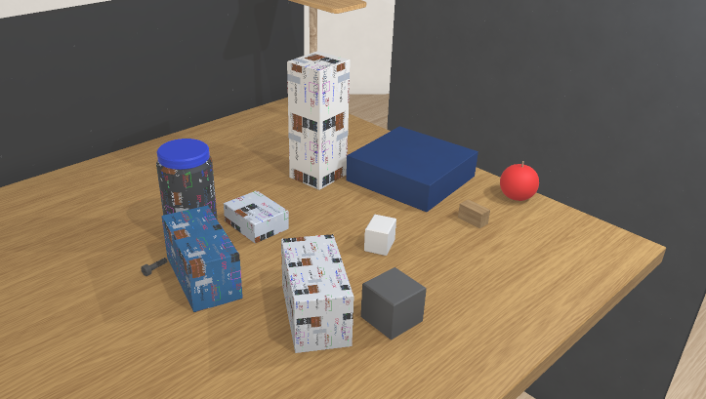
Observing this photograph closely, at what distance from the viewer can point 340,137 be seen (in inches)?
42.58

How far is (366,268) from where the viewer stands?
90.0 cm

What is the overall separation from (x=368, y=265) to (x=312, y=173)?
23.5 centimetres

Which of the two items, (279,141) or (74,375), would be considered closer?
(74,375)

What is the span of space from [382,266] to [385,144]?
0.960 feet

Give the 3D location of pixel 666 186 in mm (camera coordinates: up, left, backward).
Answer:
(24, -605, -1273)

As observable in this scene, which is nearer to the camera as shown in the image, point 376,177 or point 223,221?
point 223,221

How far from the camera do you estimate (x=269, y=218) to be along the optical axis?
944mm

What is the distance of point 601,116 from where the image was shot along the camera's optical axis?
1320 mm

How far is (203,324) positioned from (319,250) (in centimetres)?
16.7

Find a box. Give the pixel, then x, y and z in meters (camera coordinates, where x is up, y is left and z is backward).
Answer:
[316, 294], at (-0.105, 0.040, -0.729)

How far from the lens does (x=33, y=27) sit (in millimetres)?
1006

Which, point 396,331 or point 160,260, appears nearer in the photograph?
point 396,331

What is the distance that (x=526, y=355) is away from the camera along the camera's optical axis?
763 mm

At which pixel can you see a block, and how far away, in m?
(380, 234), 0.913 m

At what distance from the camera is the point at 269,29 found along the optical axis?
1332mm

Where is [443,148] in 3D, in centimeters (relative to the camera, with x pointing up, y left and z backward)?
(8.7, -15.5, -112.3)

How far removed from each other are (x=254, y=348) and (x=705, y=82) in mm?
918

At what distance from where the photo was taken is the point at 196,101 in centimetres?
127.2
